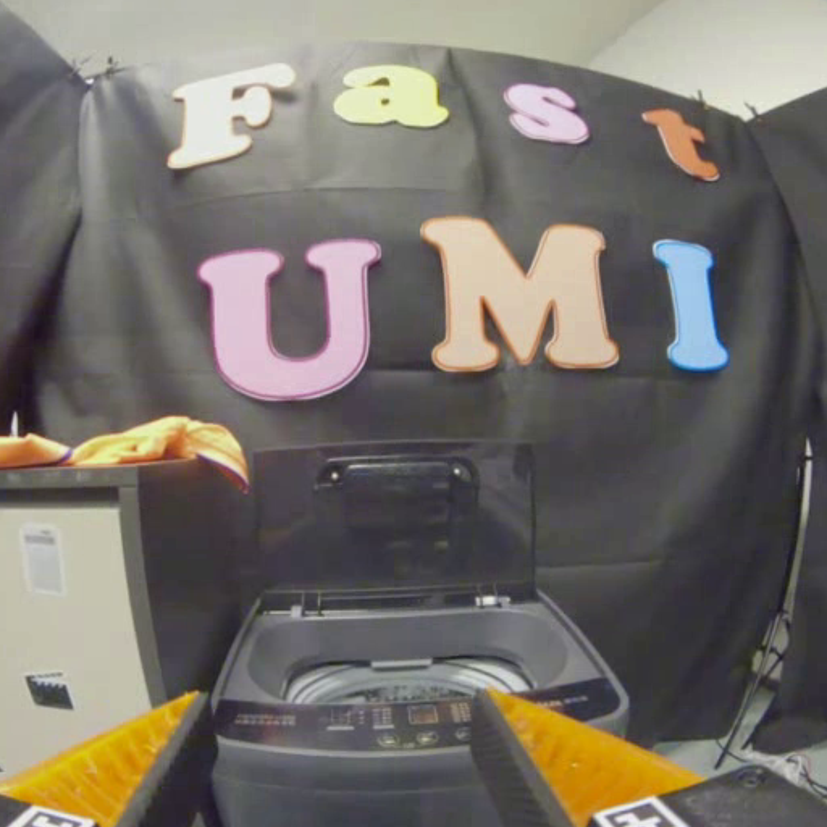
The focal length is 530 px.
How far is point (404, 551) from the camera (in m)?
0.633
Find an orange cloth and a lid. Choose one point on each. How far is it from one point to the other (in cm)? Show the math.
Orange cloth: pixel (173, 436), depth ≈ 46.3 cm
Lid: pixel (388, 517), depth ≈ 62.9 cm
Difference in the image plane ≈ 22.6 cm
Depth difference = 62.9 − 46.3 = 16.6 cm
Total distance = √(difference in the image plane² + depth difference²) = √(22.6² + 16.6²) = 28.0 cm
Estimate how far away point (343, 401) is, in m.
0.834
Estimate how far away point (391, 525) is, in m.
0.631
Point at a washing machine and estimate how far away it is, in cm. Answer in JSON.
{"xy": [403, 619], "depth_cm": 60.7}
